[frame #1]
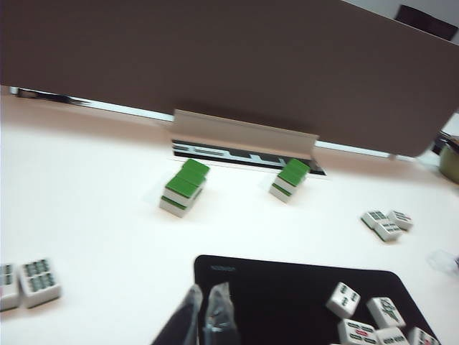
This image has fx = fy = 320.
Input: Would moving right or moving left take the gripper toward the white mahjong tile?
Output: Right
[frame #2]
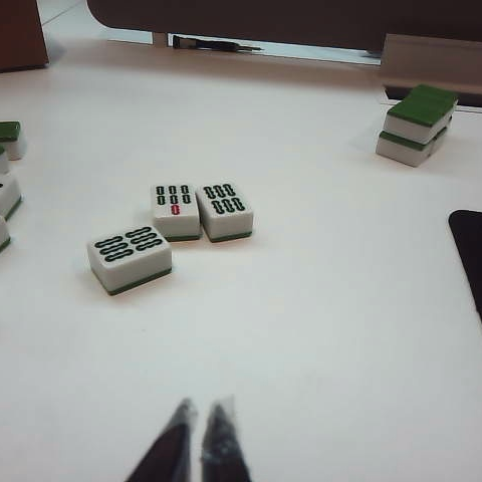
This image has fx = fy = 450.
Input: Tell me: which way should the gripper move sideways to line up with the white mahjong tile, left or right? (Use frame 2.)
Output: Left
